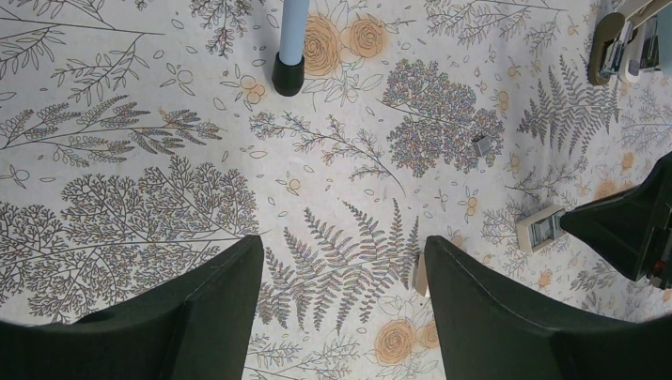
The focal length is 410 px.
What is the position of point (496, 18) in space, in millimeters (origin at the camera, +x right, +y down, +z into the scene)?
(135, -145, 333)

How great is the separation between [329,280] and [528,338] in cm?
23.9

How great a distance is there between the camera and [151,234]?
0.794 feet

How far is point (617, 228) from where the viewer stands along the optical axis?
0.310m

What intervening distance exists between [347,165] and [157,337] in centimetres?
23.1

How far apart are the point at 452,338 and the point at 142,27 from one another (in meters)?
0.223

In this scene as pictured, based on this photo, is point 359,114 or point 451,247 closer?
point 451,247

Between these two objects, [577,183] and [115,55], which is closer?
[115,55]

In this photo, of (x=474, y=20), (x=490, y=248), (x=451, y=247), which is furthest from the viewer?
(x=490, y=248)

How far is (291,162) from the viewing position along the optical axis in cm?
27.3

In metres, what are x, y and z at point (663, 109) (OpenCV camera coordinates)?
(0.388, -0.096, 0.459)

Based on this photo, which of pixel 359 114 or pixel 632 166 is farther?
pixel 632 166

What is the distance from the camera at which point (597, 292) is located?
0.448m

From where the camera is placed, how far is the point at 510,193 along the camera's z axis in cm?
36.7

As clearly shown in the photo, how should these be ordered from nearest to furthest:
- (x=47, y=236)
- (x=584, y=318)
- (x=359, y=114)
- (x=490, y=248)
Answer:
(x=584, y=318), (x=47, y=236), (x=359, y=114), (x=490, y=248)

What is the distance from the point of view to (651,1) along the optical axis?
0.350 m

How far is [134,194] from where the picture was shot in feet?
0.773

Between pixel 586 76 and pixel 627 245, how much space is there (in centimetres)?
18.1

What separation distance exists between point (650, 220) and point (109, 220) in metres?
0.353

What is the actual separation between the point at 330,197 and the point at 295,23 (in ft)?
0.398

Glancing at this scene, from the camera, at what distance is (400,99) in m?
0.303

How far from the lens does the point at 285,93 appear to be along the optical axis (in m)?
0.254

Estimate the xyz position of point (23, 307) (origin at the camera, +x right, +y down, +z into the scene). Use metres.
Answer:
(-0.167, 0.063, 0.220)
